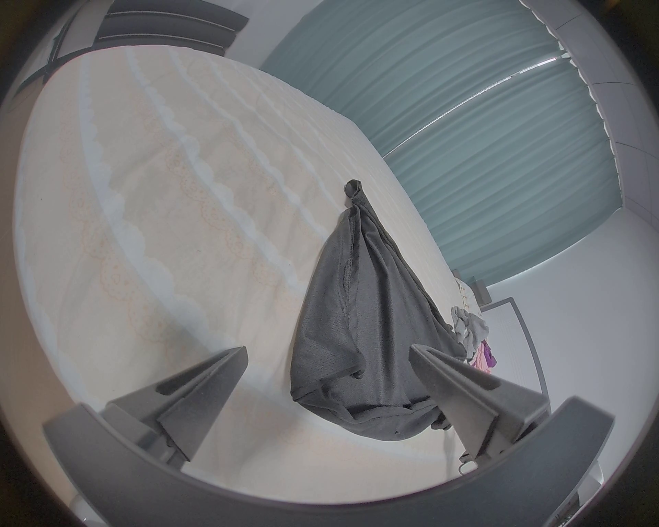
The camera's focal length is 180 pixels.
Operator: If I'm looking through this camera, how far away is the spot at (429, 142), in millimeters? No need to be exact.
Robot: 1153 millimetres
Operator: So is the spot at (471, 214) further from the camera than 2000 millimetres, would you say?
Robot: no
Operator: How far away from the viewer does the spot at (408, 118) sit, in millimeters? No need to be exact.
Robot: 1110 millimetres
